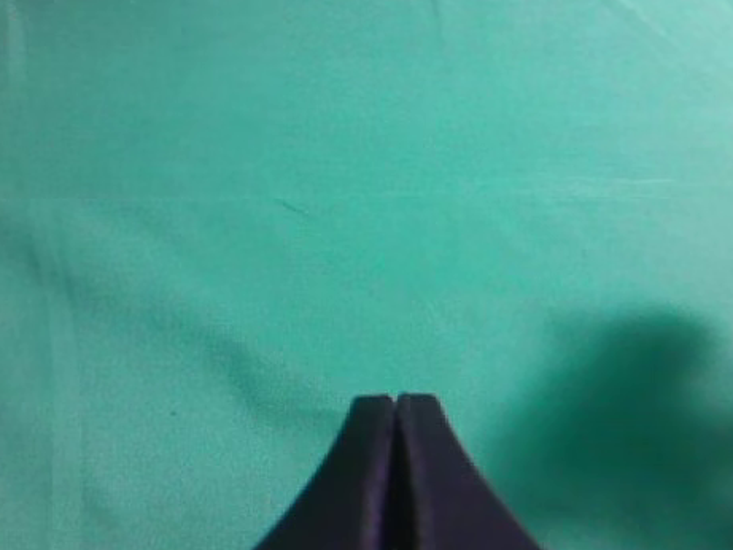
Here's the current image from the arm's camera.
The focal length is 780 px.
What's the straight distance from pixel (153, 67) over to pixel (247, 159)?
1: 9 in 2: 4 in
2
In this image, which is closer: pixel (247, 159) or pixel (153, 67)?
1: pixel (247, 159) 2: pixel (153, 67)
1
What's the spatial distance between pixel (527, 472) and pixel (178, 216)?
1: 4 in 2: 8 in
2
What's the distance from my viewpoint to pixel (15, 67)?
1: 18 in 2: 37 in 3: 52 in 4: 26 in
1
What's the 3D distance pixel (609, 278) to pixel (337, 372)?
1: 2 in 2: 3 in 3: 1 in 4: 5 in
4
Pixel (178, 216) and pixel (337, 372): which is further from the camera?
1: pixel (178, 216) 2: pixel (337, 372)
1
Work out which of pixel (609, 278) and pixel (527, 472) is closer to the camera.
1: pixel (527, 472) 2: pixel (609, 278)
1
